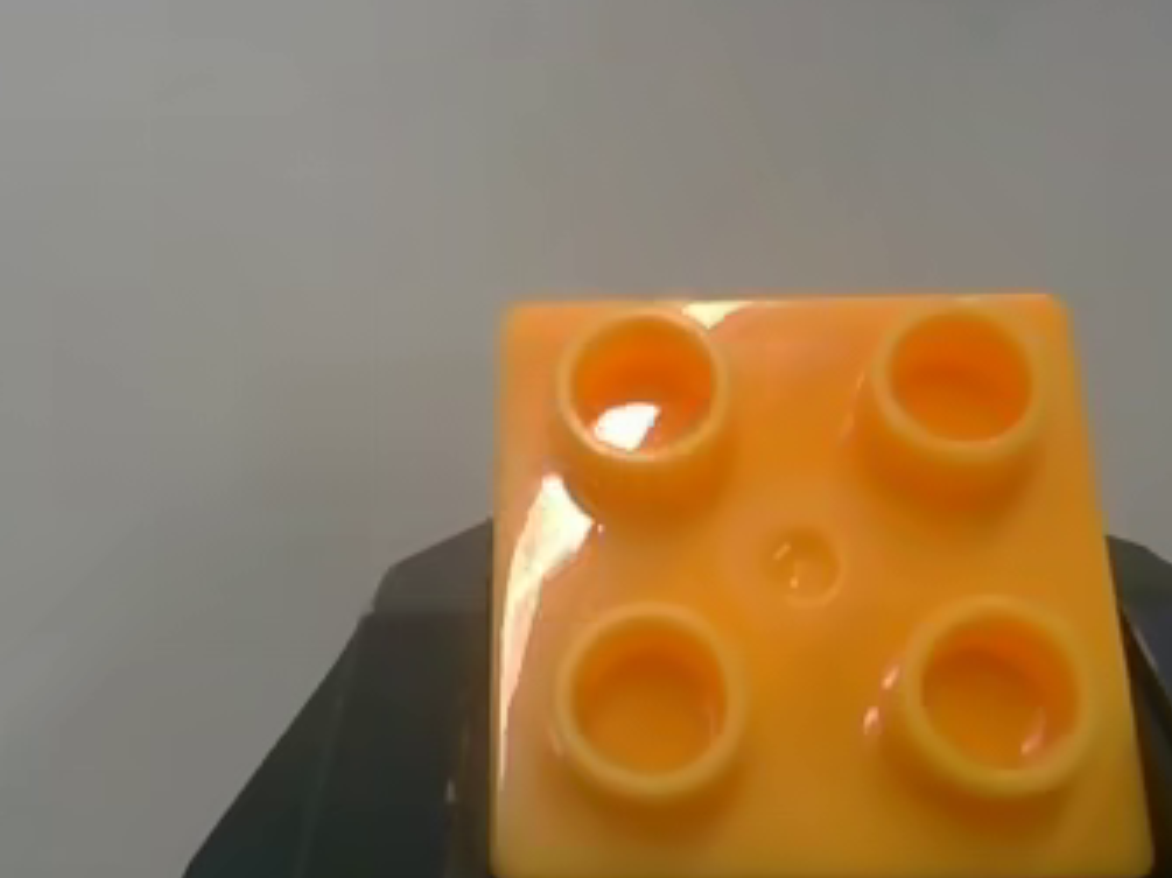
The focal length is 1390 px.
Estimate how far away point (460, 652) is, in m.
0.077
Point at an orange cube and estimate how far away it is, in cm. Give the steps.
Pixel: (802, 610)
Edges: (494, 597), (1110, 588)
Apparent span = sqrt((1110 - 494)**2 + (597 - 588)**2) = 616 px
True span ~ 3.3 cm
Depth = focal length * true span / apparent span = 1390 * 3.3 / 616 = 7.4 cm
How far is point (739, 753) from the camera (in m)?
0.070
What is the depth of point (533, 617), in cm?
7.4
